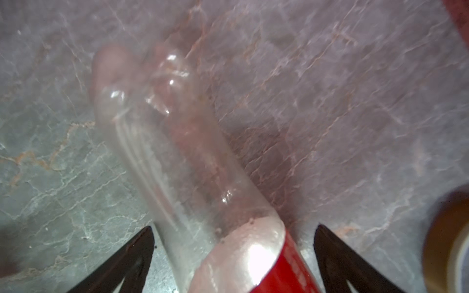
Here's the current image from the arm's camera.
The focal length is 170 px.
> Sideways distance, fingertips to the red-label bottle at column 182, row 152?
left by 36 mm
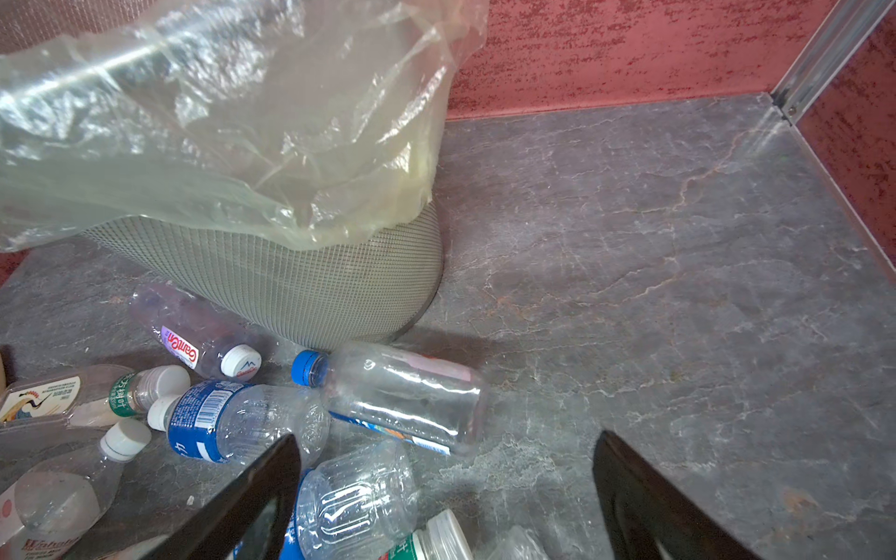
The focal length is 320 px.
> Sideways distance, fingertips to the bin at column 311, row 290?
left by 94 mm
